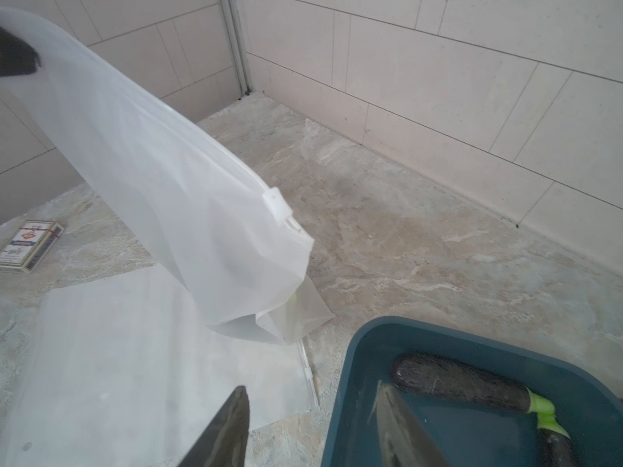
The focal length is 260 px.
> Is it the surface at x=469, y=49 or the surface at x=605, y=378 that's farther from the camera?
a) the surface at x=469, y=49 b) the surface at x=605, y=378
a) the surface at x=469, y=49
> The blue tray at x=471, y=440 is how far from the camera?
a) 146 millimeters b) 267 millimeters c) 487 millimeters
b) 267 millimeters
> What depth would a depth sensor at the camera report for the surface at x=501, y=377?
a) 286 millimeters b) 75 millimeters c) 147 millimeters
a) 286 millimeters
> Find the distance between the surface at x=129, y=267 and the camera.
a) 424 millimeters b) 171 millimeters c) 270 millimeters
a) 424 millimeters
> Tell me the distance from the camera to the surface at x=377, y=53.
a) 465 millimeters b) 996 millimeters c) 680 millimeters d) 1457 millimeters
a) 465 millimeters
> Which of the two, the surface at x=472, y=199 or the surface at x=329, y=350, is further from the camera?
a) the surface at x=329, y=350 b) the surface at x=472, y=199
b) the surface at x=472, y=199
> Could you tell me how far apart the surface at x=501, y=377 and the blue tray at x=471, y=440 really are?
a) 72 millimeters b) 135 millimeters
a) 72 millimeters
